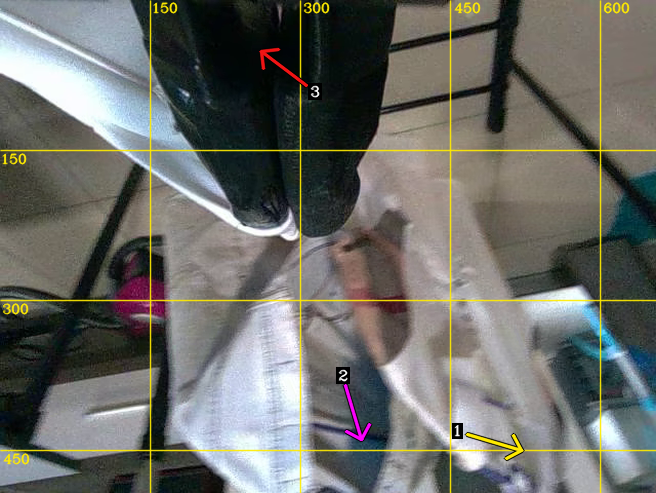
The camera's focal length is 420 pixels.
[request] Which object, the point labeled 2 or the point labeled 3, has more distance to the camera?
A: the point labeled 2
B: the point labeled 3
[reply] A
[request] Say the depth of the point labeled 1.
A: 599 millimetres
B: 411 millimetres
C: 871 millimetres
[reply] B
